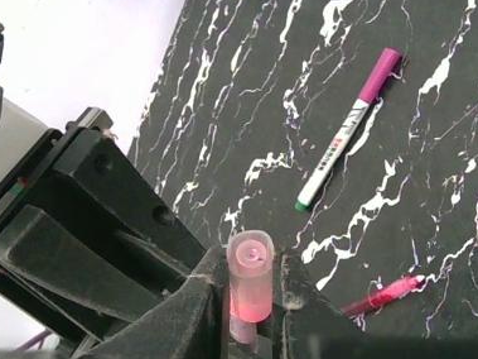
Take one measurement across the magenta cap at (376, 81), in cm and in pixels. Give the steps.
Actual span ≈ 4.1 cm
Edges: (366, 101), (394, 49)
Span in the image = sqrt((394 - 366)^2 + (101 - 49)^2) = 59 px
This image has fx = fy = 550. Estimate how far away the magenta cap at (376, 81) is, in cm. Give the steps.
Depth = focal length * actual span / span in the image = 550 * 4.1 / 59 = 38.2 cm
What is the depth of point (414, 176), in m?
0.370
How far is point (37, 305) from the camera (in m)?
0.224
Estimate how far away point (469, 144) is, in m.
0.343
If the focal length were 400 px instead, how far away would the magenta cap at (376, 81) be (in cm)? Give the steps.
Depth = focal length * actual span / span in the image = 400 * 4.1 / 59 = 27.8 cm
